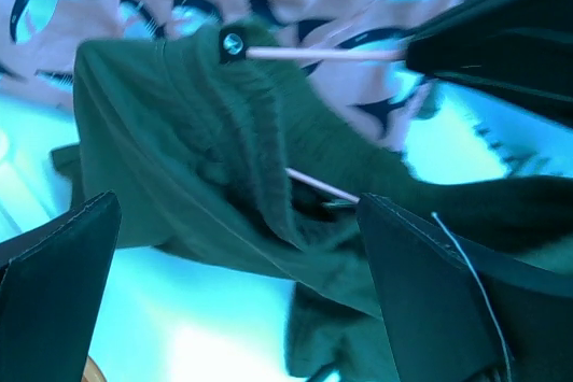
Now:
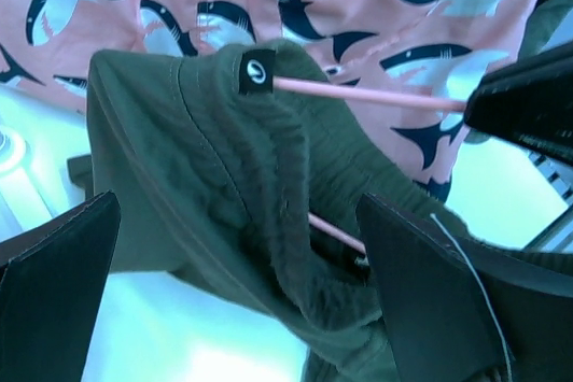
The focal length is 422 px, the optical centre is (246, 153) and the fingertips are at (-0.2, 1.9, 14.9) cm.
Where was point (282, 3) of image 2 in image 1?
out of view
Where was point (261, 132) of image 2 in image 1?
[239, 97]
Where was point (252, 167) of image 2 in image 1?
[233, 128]
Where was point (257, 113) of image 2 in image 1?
[236, 79]
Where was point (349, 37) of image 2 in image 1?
[310, 23]
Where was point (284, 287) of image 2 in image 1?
[271, 224]
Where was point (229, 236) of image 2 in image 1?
[218, 192]
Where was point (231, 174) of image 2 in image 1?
[214, 138]
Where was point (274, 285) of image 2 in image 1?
[261, 227]
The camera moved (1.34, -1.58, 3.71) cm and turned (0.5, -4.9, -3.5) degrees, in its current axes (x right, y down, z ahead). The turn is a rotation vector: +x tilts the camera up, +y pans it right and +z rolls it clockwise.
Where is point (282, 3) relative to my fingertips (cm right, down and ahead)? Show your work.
In image 1: out of view, so can't triangulate
Depth by eye ~ 29.3 cm
Right of the camera = (x - centre x) * depth / focal length = (282 - 246) * 29.3 / 422 = 2.5 cm
Down from the camera = (y - centre y) * depth / focal length = (3 - 153) * 29.3 / 422 = -10.4 cm
From the fingertips = (right, down, depth) - fingertips = (2.5, -10.4, 29.3) - (-0.2, 1.9, 14.9) = (2.7, -12.3, 14.4) cm
Is that point where the fingertips would close? no
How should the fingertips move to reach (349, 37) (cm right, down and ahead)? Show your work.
In image 1: (310, 23)
Lens distortion: small
Corrected for the turn = (310, 23) rotated by (-0.5, 4.9, 3.5) degrees = (355, 30)
Parallax in y = 30 - 37 = -7 px, too small to triangulate
Depth by eye ~ 32.5 cm
Right of the camera = (x - centre x) * depth / focal length = (349 - 246) * 32.5 / 422 = 7.9 cm
Down from the camera = (y - centre y) * depth / focal length = (37 - 153) * 32.5 / 422 = -8.9 cm
From the fingertips = (right, down, depth) - fingertips = (7.9, -8.9, 32.5) - (-0.2, 1.9, 14.9) = (8.1, -10.8, 17.6) cm
Is that point where the fingertips would close? no
